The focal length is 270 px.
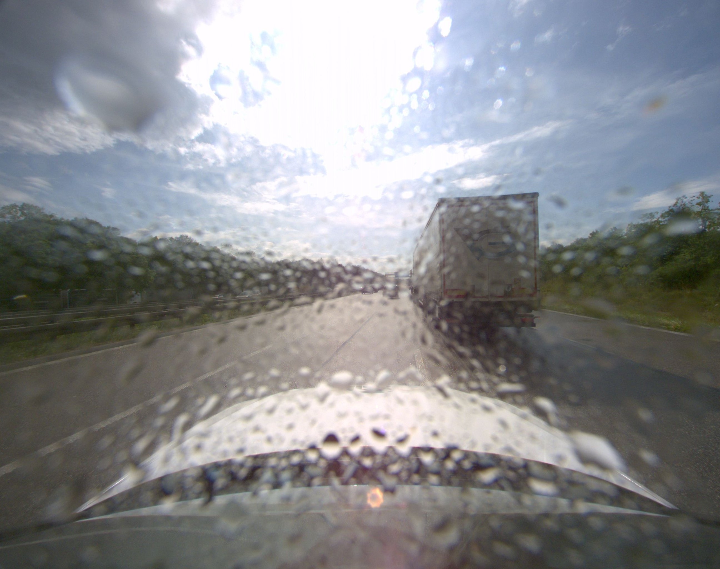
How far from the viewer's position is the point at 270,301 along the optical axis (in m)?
17.9

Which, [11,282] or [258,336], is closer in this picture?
[258,336]

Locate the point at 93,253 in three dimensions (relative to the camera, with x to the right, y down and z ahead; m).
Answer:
(-33.71, -3.60, 33.38)

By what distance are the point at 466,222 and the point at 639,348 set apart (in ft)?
15.4

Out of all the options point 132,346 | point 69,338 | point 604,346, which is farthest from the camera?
point 69,338

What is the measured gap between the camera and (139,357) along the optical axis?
5929mm

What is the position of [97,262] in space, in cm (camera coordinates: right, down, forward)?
(-3326, -255, 3342)

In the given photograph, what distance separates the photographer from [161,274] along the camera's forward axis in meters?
47.3

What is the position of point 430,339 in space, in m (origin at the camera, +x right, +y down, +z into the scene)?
(1.75, 1.48, 7.23)

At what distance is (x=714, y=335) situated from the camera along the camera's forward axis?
294 inches

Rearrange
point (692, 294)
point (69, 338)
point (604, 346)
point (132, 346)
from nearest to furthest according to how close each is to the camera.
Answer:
point (604, 346)
point (132, 346)
point (69, 338)
point (692, 294)

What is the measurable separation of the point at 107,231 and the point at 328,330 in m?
45.1

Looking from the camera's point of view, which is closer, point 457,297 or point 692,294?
point 457,297

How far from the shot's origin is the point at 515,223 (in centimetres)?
698

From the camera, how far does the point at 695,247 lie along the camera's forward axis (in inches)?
604

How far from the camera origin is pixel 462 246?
718cm

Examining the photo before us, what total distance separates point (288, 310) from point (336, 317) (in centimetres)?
510

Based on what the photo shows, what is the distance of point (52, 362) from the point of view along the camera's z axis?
18.7ft

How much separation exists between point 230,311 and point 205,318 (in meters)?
2.42

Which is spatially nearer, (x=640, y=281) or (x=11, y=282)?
(x=640, y=281)

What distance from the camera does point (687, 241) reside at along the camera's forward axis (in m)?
17.5

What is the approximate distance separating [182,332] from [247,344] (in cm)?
388

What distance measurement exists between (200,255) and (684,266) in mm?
64393
